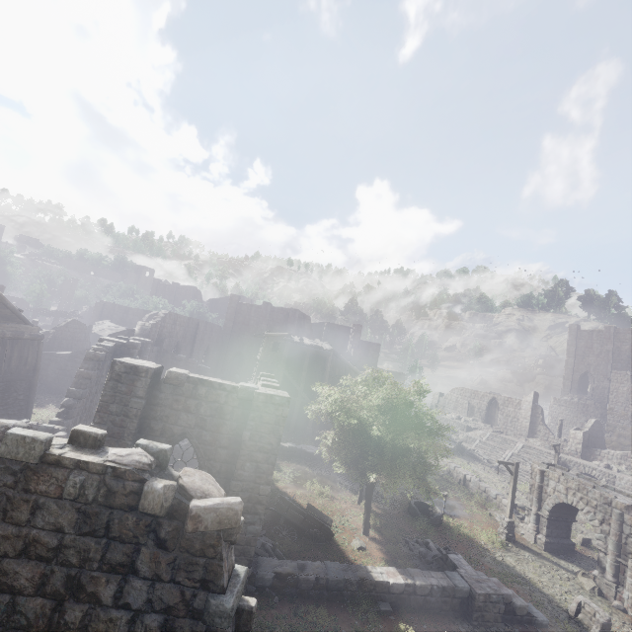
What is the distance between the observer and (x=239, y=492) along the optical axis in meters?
10.6

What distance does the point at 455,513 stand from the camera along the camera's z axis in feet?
73.2

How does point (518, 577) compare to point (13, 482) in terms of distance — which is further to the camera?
point (518, 577)

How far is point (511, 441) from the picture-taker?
125 feet

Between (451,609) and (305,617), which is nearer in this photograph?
(305,617)

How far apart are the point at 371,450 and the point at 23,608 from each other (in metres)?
13.6

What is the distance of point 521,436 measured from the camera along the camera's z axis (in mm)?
40469

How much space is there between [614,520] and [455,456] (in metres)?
19.9

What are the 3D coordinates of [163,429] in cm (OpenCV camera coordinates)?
(-511, 379, 1059)

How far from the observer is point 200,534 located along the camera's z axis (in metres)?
4.53

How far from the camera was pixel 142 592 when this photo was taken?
440cm

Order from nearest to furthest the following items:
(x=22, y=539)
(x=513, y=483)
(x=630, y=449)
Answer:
(x=22, y=539) → (x=513, y=483) → (x=630, y=449)

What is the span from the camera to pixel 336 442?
1659cm

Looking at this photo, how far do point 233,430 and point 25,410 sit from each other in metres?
16.9

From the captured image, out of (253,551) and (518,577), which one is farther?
(518,577)

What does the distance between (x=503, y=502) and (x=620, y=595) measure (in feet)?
25.7

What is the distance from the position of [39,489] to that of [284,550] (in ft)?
39.5

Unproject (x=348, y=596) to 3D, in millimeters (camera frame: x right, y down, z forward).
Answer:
(1158, 10134, 11398)

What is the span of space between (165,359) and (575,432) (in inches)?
1756

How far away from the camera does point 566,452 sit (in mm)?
36375

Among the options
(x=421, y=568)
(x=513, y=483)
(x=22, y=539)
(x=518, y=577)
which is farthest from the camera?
(x=513, y=483)

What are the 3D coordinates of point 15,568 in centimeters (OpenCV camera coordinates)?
(-402, 337, 422)

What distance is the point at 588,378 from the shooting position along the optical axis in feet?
175
